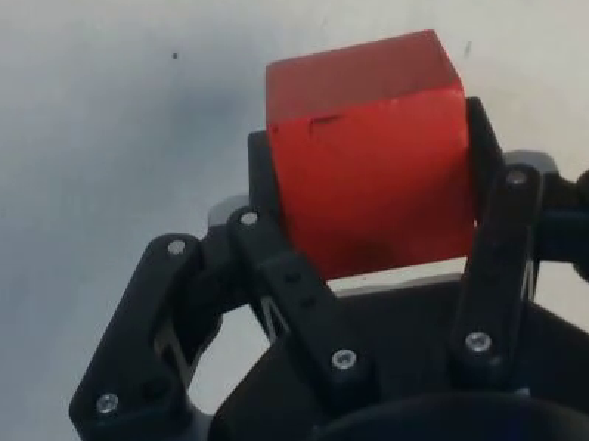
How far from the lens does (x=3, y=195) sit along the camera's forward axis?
370 millimetres

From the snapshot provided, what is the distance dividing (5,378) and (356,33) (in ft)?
0.72

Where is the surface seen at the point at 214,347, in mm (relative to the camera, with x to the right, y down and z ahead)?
(-37, 59, 411)

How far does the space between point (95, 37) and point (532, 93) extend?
6.89 inches

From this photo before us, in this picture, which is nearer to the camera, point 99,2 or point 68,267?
point 99,2

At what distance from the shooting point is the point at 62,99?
0.35 metres

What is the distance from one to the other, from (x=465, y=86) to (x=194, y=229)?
127 mm

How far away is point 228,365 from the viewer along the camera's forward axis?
0.42 meters

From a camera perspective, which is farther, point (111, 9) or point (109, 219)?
point (109, 219)

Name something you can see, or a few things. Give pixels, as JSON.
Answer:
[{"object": "cube", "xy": [374, 149]}]

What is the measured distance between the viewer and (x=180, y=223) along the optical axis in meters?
0.38

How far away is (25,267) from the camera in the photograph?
1.261 feet

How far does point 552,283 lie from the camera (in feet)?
1.36

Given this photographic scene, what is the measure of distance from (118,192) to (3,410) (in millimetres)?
126

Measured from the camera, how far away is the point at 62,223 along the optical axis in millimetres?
377

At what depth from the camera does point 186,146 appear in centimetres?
36.8

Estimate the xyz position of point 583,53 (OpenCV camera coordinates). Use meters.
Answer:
(0.115, -0.066, 0.369)
